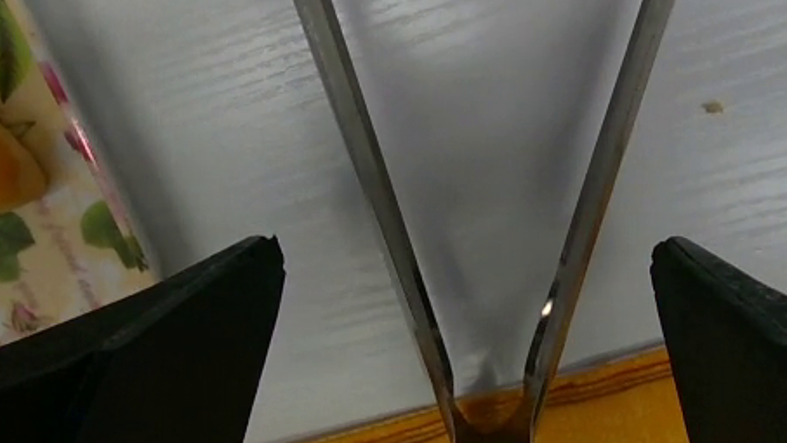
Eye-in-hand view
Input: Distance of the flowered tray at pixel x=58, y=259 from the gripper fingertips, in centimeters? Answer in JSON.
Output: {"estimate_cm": 11}
